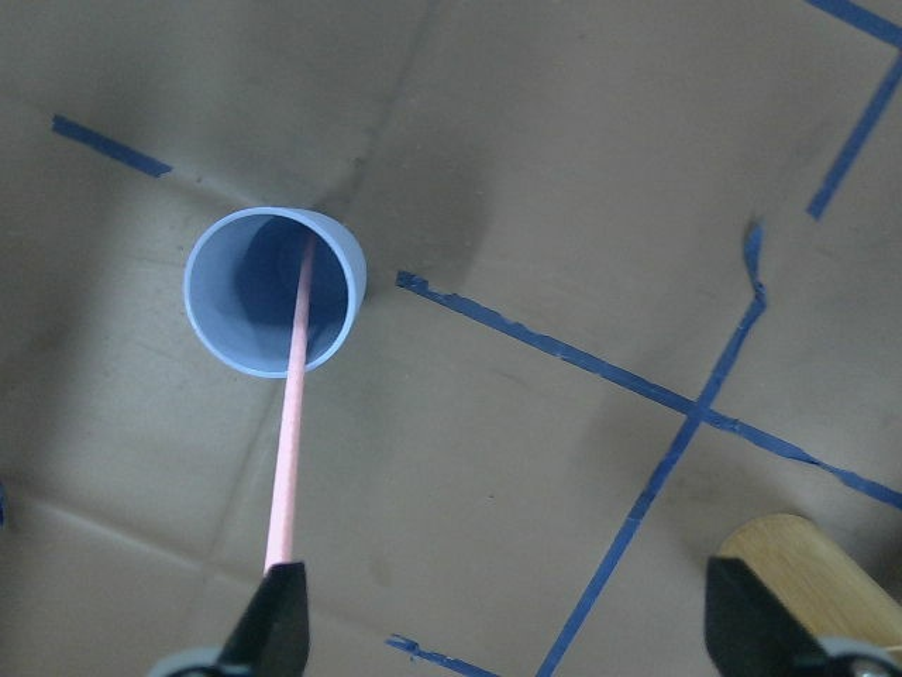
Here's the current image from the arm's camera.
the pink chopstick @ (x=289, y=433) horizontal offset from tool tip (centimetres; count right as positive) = -8.1
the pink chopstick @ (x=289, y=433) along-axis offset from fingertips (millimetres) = 113
